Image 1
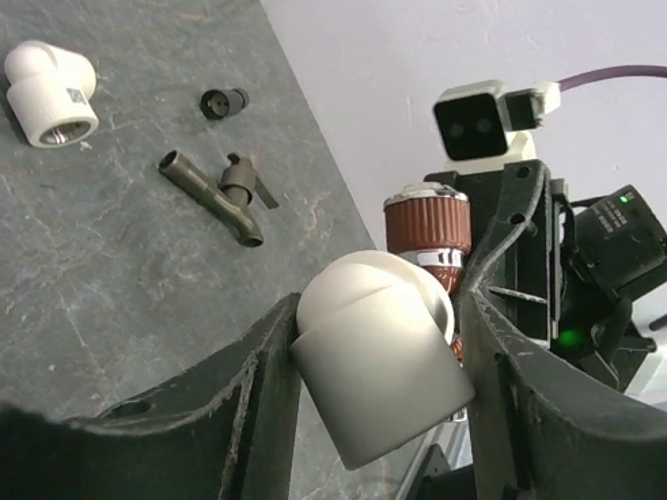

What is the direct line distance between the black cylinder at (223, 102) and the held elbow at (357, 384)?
45.9 centimeters or so.
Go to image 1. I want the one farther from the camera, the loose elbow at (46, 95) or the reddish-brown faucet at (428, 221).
The farther one is the loose elbow.
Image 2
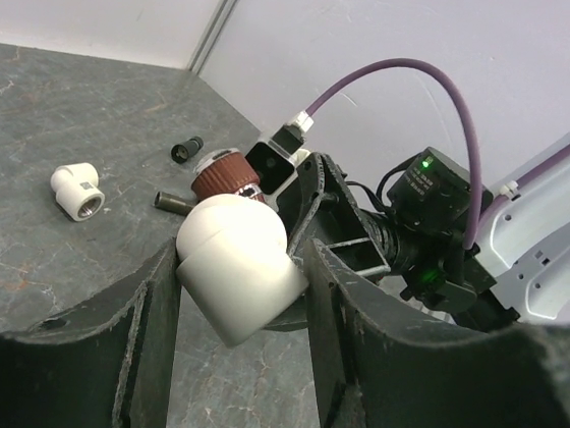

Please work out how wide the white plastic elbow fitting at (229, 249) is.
4.2 centimeters wide.
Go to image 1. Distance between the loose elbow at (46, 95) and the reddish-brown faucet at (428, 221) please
Looks like 22.4 centimeters.
